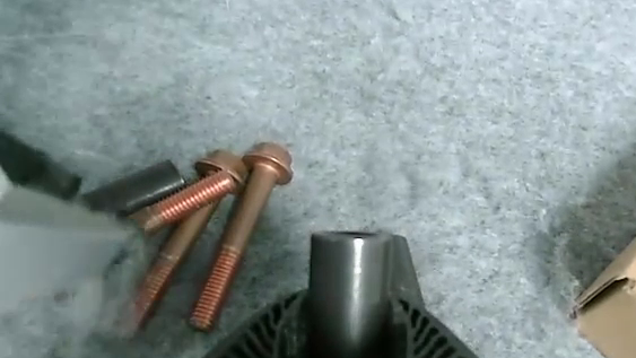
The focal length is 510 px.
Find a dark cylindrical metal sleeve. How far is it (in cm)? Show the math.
Position in the image: (347, 305)
Edge pixels: (305, 315), (391, 315)
Size in pixels = 391 − 305 = 86 px
Actual size ≈ 1.9 cm
Distance = focal length × actual size / size in pixels = 510 × 1.9 / 86 = 11.3 cm
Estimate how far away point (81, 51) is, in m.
0.22
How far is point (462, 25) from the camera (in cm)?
26.5
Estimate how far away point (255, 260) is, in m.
0.18
